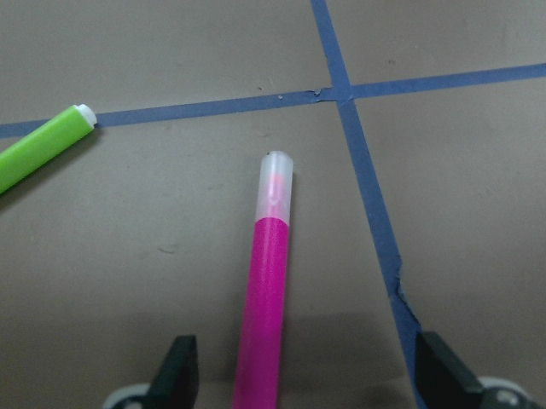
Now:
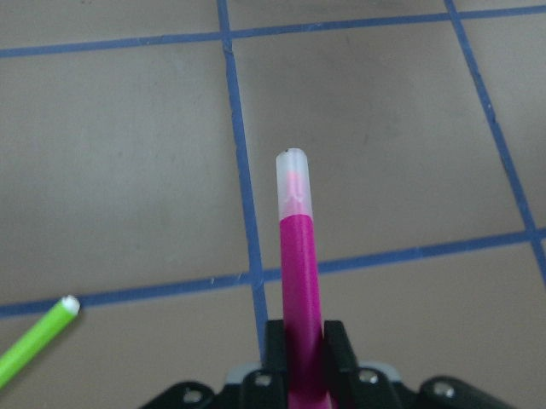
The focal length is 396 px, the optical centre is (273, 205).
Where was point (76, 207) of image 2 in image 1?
[105, 31]
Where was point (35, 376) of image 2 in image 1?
[26, 204]
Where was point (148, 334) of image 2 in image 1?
[190, 156]
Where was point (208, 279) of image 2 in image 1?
[274, 96]
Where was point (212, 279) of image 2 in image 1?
[280, 95]
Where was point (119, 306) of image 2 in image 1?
[151, 125]
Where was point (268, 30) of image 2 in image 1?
out of view
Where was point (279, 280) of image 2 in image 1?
[376, 98]
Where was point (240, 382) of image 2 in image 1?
on the gripper
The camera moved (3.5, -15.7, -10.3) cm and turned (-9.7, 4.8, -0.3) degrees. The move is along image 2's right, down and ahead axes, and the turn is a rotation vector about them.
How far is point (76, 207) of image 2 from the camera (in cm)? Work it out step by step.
Same point in image 1: (105, 31)
Lens distortion: small
Without the rotation = (105, 31) rotated by (9.7, -4.8, 0.3) degrees = (46, -68)
Shift in y = -68 - 207 = -275 px
Pixels from centre = -68 - 205 = -273 px
Depth = (focal length × move down - pixels from centre × move ahead) / shift = (396 × (-15.7) - (-273) × (-10.3)) / (-275) = (-6217.2 - 2811.9) / (-275) = -9029.1 / (-275) = 32.8 cm
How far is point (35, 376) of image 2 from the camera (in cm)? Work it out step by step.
Same point in image 1: (26, 204)
Lens distortion: small
Without the rotation = (26, 204) rotated by (9.7, -4.8, 0.3) degrees = (-27, 133)
Shift in y = 133 - 376 = -243 px
Pixels from centre = 133 - 205 = -72 px
Depth = (focal length × move down - pixels from centre × move ahead) / shift = (396 × (-15.7) - (-72) × (-10.3)) / (-243) = (-6217.2 - 741.6) / (-243) = -6958.8 / (-243) = 28.6 cm
